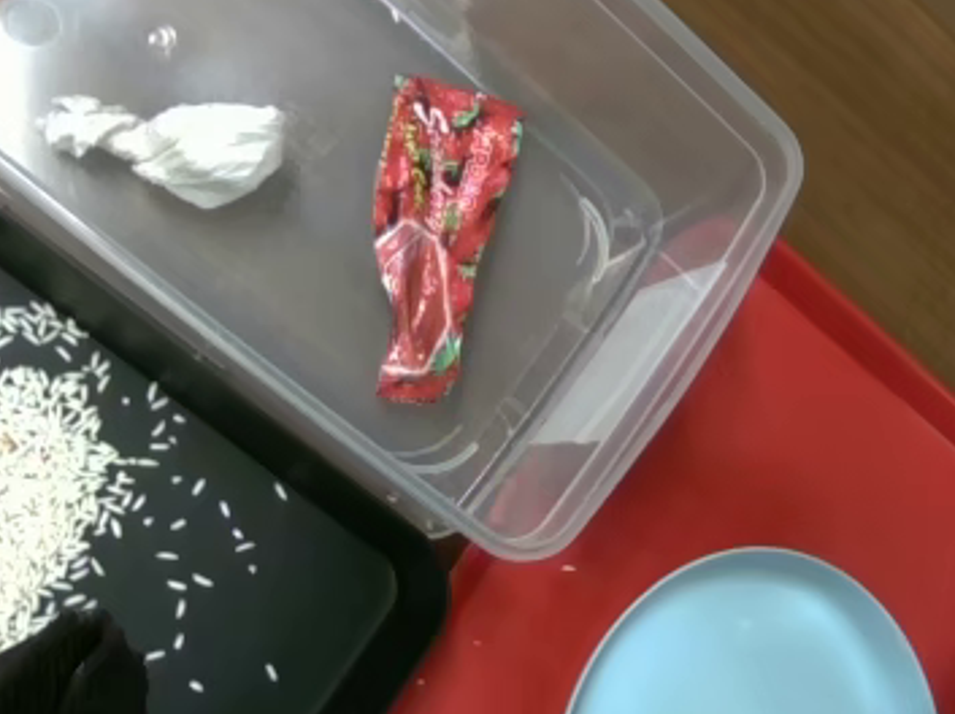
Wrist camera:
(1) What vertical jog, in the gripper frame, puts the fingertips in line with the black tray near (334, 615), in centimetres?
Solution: It's 15.6 cm down in the gripper's frame.
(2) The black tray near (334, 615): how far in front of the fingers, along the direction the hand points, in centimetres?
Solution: Approx. 17.2 cm.
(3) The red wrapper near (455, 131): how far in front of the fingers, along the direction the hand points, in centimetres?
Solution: Approx. 29.4 cm.
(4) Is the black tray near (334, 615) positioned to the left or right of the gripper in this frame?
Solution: Left, judging by the image.
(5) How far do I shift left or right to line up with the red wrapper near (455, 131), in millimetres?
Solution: 44 mm to the left or so.
